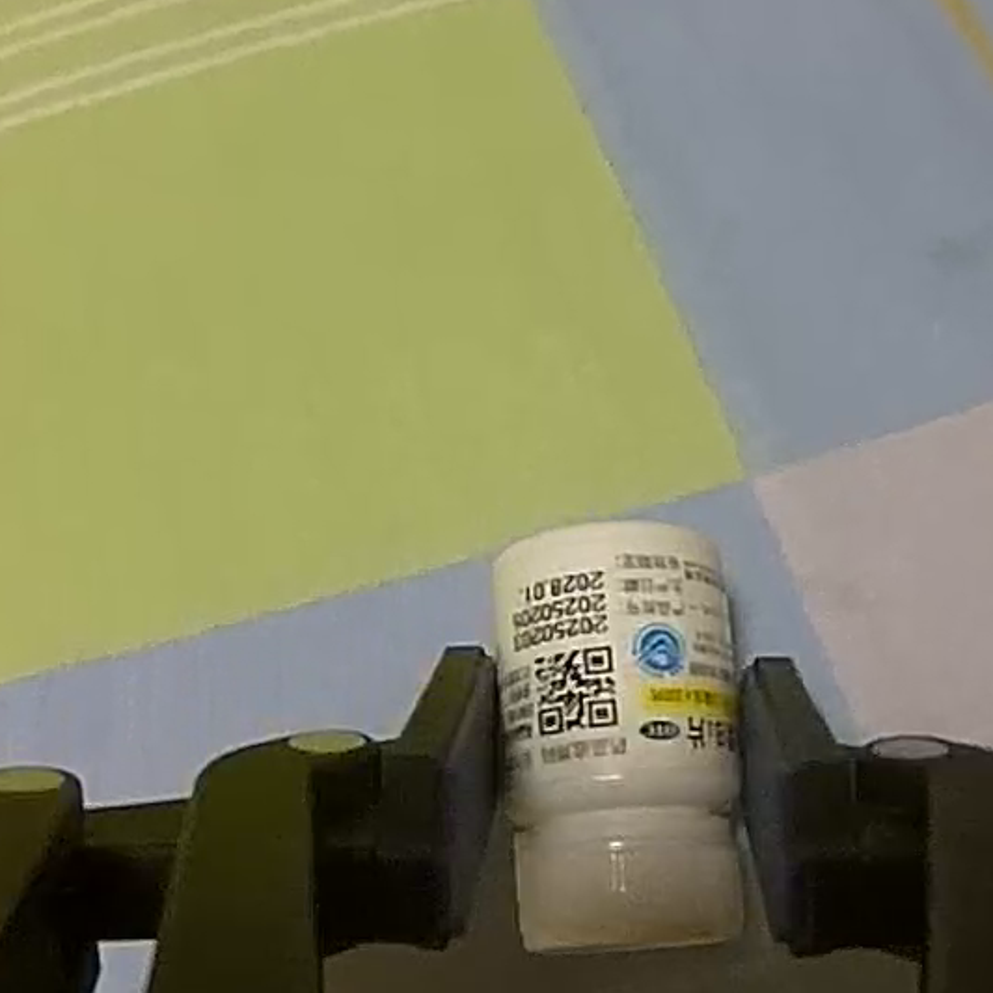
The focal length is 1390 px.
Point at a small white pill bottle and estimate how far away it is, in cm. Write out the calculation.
Position in the image: (617, 639)
Opposite edges: (604, 524), (639, 946)
Apparent size = sqrt((639 - 604)**2 + (946 - 524)**2) = 423 px
True size ~ 4.6 cm
Distance = focal length * true size / apparent size = 1390 * 4.6 / 423 = 15.1 cm
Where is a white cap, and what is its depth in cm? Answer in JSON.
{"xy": [597, 874], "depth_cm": 13.4}
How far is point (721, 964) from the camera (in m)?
0.163
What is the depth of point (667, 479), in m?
0.196
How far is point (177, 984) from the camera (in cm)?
6.8
